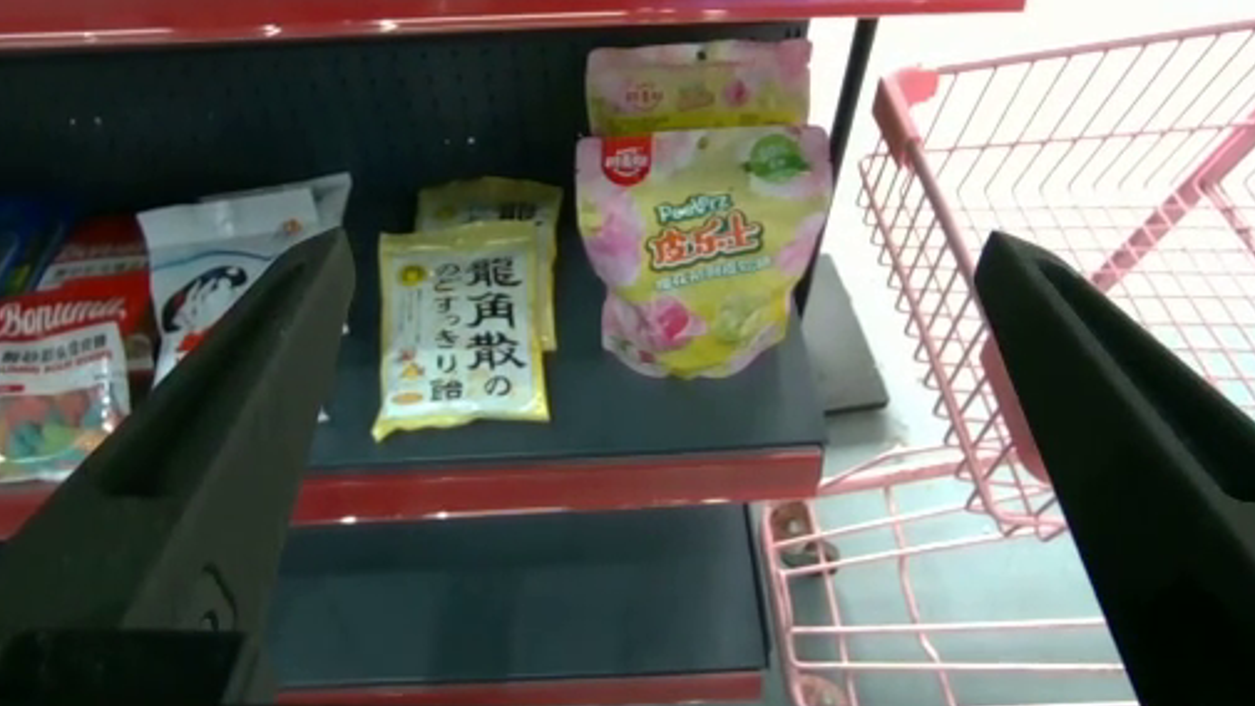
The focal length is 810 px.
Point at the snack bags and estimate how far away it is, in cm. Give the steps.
Pixel: (468, 324)
Edge pixels: (383, 333), (537, 324)
Size in the image = sqrt((537 - 383)**2 + (333 - 324)**2) = 154 px
Actual size ~ 12.2 cm
Depth = focal length * actual size / size in the image = 810 * 12.2 / 154 = 64.2 cm
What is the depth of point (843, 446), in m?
1.195
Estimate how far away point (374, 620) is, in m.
0.907
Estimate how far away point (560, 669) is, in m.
0.879
